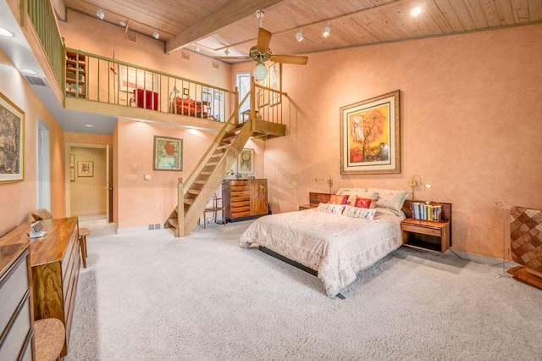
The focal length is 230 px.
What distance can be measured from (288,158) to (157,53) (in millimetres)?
4937

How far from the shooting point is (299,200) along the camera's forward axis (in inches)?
241

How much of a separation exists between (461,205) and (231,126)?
526 centimetres

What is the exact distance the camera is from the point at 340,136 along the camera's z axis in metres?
5.11

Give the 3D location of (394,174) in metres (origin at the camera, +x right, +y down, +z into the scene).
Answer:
(2.25, -0.10, 4.25)

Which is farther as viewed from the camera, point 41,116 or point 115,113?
point 115,113

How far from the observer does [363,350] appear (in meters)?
1.71

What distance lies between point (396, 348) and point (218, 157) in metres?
4.74

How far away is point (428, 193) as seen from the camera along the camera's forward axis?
3832 millimetres

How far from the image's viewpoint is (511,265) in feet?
10.2

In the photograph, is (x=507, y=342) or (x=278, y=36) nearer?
(x=507, y=342)

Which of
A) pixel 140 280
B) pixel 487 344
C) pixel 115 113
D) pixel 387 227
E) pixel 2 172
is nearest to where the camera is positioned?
pixel 487 344

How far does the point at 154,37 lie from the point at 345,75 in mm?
5390

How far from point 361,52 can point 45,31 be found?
4.97 meters

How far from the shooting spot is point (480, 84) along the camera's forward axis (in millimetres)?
3318

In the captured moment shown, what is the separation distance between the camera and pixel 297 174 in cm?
616

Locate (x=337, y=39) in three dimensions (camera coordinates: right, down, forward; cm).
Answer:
(134, -285, 471)

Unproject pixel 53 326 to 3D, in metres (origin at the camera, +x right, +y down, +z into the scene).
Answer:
(-1.27, 0.85, 1.36)

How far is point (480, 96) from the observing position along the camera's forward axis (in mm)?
3318

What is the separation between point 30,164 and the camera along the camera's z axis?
10.3ft

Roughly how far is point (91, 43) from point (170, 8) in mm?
2606

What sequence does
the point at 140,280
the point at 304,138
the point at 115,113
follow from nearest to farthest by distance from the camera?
the point at 140,280 → the point at 115,113 → the point at 304,138

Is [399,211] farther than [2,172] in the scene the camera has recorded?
Yes
